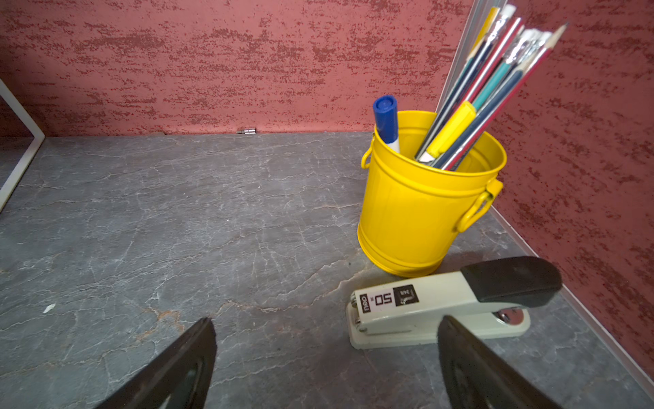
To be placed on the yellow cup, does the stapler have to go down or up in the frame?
Up.
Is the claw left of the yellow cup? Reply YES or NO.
YES.
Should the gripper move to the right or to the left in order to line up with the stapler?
Right.
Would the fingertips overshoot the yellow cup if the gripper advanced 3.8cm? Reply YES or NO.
NO.
